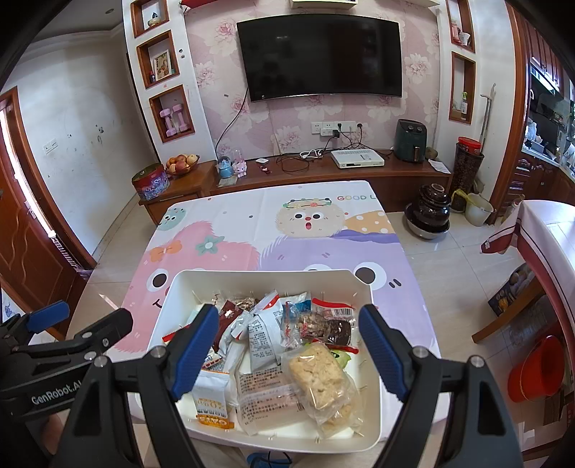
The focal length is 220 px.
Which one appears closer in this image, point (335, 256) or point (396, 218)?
point (335, 256)

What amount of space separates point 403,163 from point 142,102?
194.0cm

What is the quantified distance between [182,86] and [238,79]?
38.7cm

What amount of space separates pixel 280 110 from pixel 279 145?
0.941 feet

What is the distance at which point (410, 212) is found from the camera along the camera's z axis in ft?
4.45

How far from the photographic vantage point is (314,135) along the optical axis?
4.857 ft

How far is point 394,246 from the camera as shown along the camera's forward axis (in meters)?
0.44

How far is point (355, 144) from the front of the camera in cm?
149.8

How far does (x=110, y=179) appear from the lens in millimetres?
1816

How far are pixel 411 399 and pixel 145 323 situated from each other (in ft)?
1.61

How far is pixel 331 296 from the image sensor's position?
1.127 ft

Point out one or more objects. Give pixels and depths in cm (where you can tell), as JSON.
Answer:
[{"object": "pale cake", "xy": [316, 374], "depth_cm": 22.8}, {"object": "dark jar", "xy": [429, 212], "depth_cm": 119.9}, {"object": "red bucket", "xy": [536, 371]}, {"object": "cartoon cloth", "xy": [252, 230], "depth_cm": 53.4}, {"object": "white bin", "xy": [266, 275], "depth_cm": 33.7}]

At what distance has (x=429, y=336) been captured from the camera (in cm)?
29.3

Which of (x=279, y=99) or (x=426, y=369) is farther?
(x=279, y=99)

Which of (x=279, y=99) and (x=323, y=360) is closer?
(x=323, y=360)

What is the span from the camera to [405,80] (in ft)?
3.62

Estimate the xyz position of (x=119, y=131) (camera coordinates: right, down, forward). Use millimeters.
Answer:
(-2095, -1439, 1828)

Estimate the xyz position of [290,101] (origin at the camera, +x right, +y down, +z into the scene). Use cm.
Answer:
(1.4, -102.3, 128.9)
